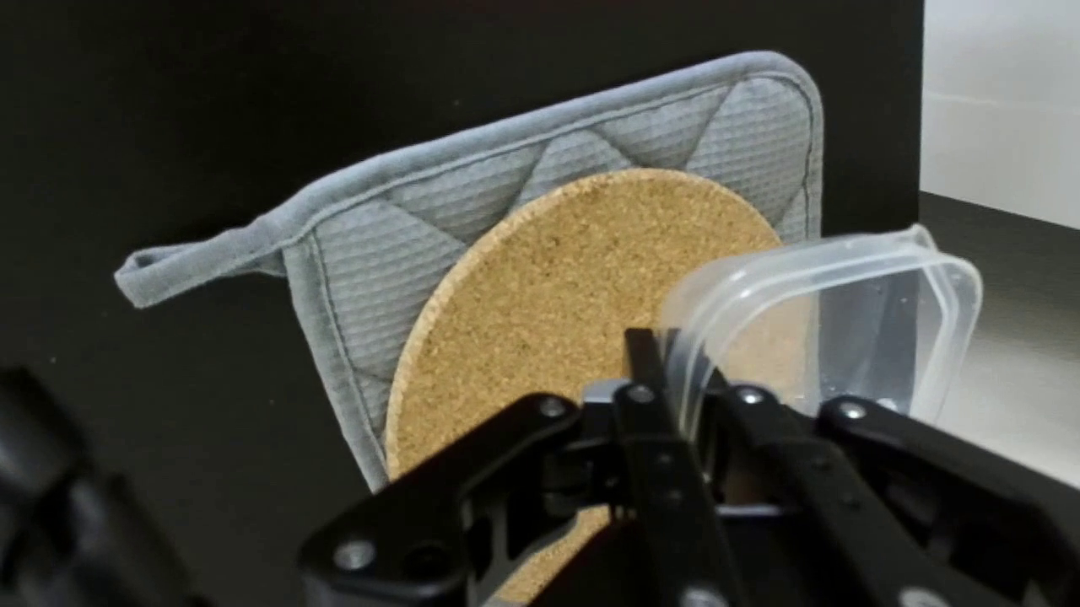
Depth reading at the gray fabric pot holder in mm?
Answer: 186 mm.
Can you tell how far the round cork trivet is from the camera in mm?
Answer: 208 mm.
